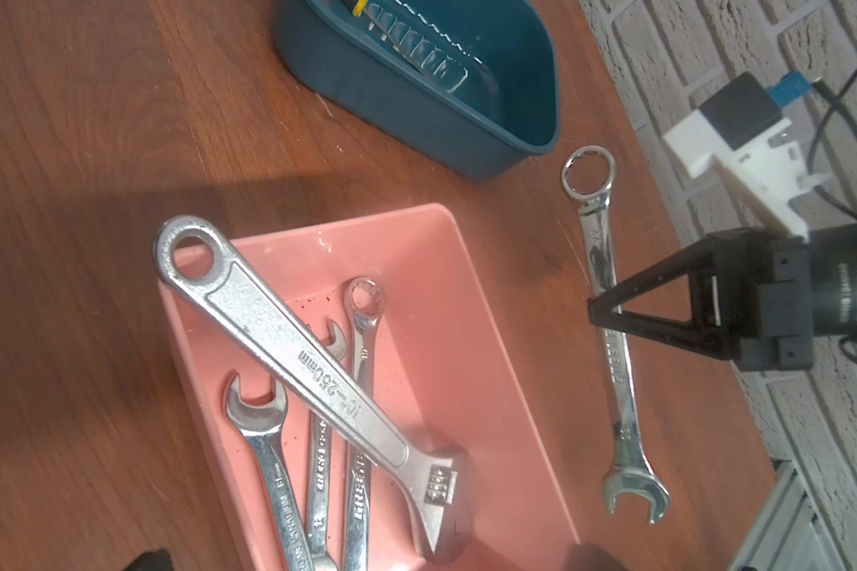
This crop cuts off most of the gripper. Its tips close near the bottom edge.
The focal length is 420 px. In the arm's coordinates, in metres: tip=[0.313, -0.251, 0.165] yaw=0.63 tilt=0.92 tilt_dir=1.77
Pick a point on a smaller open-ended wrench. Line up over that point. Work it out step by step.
Smaller open-ended wrench: pixel (363, 311)
Where the gripper would land: (236, 505)
Gap right in the image ≈ 0.073 m
Gap up in the image ≈ 0.115 m
Image right, in the arm's axes = (cos(yaw), sin(yaw)) = (cos(0.63), sin(0.63)) = (0.808, 0.589)
Image up, in the arm's axes = (-sin(yaw), cos(yaw)) = (-0.589, 0.808)
Move = gap right × image right + gap up × image up = 0.073 × (0.808, 0.589) + 0.115 × (-0.589, 0.808) = (-0.009, 0.136) m
Goal = tip + move = (0.313, -0.251) + (-0.009, 0.136) = (0.304, -0.115) m
Length of the move = √((-0.009)² + 0.136²) = 0.136 m
Lined up to begin with (within 0.02 m)? 0.136 ≥ 0.02, so no
